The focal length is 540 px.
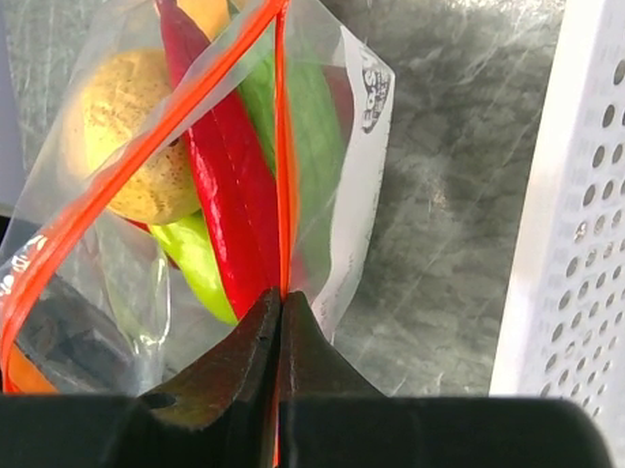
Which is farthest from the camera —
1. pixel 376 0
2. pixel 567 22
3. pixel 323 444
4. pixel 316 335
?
pixel 376 0

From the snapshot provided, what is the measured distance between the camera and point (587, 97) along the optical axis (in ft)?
0.45

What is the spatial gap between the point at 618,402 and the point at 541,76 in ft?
0.46

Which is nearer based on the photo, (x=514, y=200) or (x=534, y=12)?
(x=534, y=12)

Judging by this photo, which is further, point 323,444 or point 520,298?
point 520,298

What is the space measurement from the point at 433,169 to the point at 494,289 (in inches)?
2.59

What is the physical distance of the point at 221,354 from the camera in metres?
0.10

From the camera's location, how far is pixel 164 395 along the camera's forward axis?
77mm

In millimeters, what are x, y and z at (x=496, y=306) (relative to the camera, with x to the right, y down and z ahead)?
(90, 36, 263)

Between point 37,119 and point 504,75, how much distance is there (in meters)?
0.53

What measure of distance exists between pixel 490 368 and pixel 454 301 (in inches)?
1.50

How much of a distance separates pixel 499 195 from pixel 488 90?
48 mm

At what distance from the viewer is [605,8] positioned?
0.13m

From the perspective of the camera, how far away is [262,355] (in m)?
0.10

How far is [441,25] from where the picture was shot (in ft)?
0.81

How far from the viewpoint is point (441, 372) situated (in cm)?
29.4

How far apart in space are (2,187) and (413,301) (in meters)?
0.59

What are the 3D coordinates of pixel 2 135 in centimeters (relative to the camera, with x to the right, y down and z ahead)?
(-38.4, -12.2, 64.9)

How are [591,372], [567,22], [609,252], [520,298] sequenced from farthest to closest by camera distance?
[591,372]
[609,252]
[520,298]
[567,22]

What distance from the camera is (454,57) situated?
24.7cm

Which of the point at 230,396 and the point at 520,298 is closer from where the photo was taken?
the point at 230,396

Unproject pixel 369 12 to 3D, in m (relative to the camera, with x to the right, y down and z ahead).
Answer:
(0.029, -0.112, 0.271)

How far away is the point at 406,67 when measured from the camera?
0.26 meters
